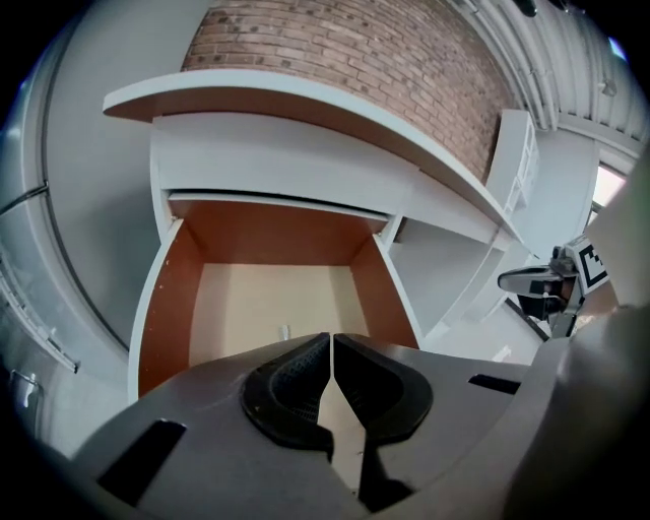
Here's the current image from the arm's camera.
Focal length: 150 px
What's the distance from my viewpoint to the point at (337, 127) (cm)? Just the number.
11.9

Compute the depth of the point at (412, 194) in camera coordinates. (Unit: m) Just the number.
0.201

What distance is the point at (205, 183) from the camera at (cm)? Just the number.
12.0

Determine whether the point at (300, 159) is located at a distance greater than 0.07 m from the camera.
Yes.

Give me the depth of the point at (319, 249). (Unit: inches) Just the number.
9.6

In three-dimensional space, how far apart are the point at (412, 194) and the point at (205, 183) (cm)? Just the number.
26.0

